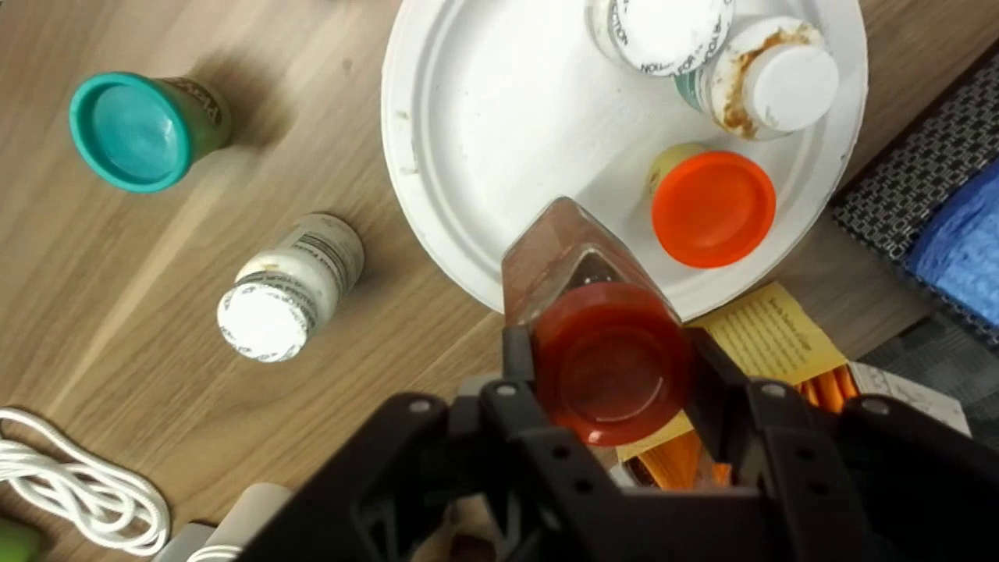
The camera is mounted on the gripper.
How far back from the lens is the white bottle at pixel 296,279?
about 25.1 centimetres
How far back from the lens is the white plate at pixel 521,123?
about 28.4 centimetres
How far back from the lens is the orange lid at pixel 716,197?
about 23.8 centimetres
